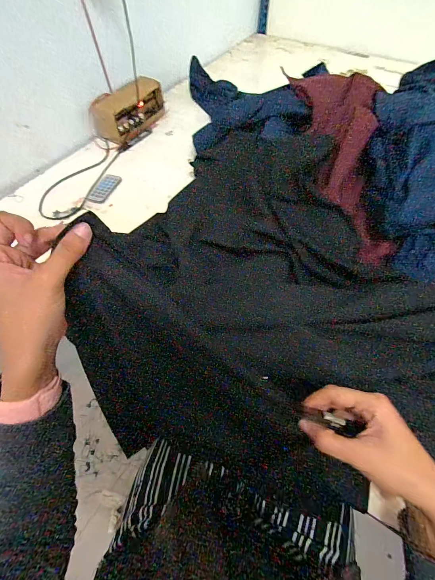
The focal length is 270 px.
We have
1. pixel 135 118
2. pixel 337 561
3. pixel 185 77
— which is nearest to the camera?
pixel 337 561

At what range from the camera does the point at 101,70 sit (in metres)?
0.627

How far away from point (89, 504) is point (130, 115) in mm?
1207

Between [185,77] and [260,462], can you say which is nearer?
[260,462]

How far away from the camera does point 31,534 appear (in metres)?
0.289

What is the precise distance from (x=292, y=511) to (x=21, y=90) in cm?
88.6

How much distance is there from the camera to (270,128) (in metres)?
0.514

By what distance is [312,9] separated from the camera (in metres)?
1.316

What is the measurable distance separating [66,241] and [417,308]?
0.477 metres

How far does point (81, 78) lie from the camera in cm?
58.7

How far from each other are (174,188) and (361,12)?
1.465 meters

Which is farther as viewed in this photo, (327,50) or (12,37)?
(327,50)

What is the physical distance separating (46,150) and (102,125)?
5.93 inches

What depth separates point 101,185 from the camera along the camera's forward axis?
1.953ft

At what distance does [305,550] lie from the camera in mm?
405

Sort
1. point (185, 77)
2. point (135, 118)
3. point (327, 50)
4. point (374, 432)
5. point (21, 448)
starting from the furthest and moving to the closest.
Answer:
point (327, 50)
point (185, 77)
point (135, 118)
point (21, 448)
point (374, 432)

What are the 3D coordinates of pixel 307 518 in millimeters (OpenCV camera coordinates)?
(142, 361, 426)

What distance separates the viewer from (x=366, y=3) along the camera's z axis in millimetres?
1230

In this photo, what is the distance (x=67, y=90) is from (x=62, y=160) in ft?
0.477

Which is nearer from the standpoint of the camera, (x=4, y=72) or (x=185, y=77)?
(x=4, y=72)

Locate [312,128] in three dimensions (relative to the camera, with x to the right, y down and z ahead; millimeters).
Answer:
(171, -289, 485)

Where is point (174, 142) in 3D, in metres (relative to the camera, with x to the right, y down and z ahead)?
(-0.107, -0.368, 0.673)

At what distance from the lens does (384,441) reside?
0.797 feet
